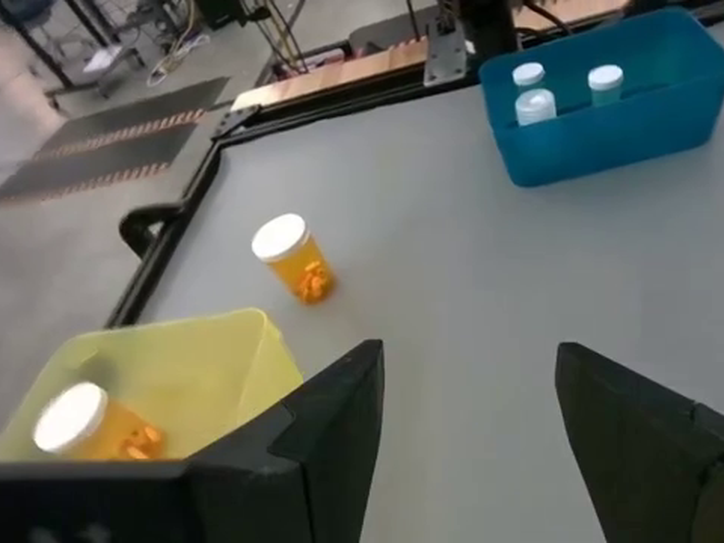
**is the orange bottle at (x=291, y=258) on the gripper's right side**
no

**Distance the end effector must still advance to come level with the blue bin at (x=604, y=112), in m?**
0.306 meters

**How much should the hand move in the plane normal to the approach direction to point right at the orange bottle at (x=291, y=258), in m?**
left 0.120 meters, then down 0.065 meters

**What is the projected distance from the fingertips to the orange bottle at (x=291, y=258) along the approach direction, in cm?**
27.6 centimeters

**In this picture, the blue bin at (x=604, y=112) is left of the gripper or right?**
right

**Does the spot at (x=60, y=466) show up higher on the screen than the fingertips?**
no

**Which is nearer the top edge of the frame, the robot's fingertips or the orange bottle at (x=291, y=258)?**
the orange bottle at (x=291, y=258)

